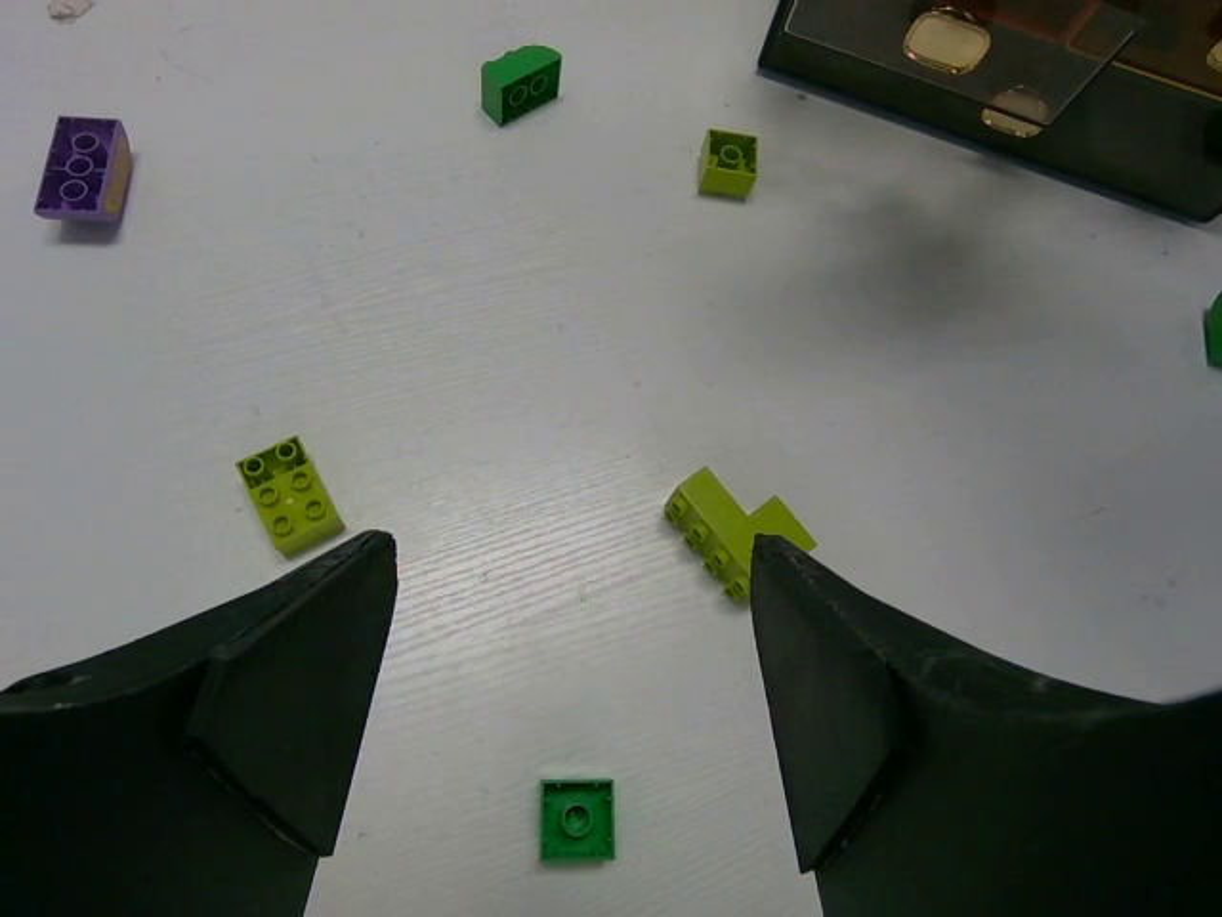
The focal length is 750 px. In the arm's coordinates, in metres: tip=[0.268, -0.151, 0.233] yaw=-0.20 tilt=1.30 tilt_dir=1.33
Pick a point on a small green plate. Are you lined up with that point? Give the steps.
Small green plate: at (577, 818)
Going straight down, the gripper lands at: (516, 688)
Error right in the image ≈ 0.027 m
Error up in the image ≈ -0.055 m
Image right, in the arm's axes = (cos(yaw), sin(yaw)) = (cos(-0.20), sin(-0.20)) = (0.980, -0.199)
Image up, in the arm's axes = (-sin(yaw), cos(yaw)) = (0.199, 0.980)
Move = error right * image right + error up * image up = 0.027 * (0.980, -0.199) + (-0.055) * (0.199, 0.980) = (0.016, -0.059) m
Target = tip + move = (0.268, -0.151) + (0.016, -0.059) = (0.284, -0.210) m
Length of the move = sqrt(0.016^2 + (-0.059)^2) = 0.061 m
Lined up (within 0.02 m)? 0.061 >= 0.02, so no
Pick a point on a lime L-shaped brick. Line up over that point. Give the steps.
Lime L-shaped brick: at (737, 532)
Going straight down, the gripper lands at: (516, 688)
Error right in the image ≈ 0.101 m
Error up in the image ≈ 0.070 m
Image right, in the arm's axes = (cos(yaw), sin(yaw)) = (cos(-0.20), sin(-0.20)) = (0.980, -0.199)
Image up, in the arm's axes = (-sin(yaw), cos(yaw)) = (0.199, 0.980)
Move = error right * image right + error up * image up = 0.101 * (0.980, -0.199) + 0.070 * (0.199, 0.980) = (0.113, 0.049) m
Target = tip + move = (0.268, -0.151) + (0.113, 0.049) = (0.381, -0.102) m
Length of the move = sqrt(0.113^2 + 0.049^2) = 0.123 m
Lined up to begin with (within 0.02 m)? 0.123 >= 0.02, so no
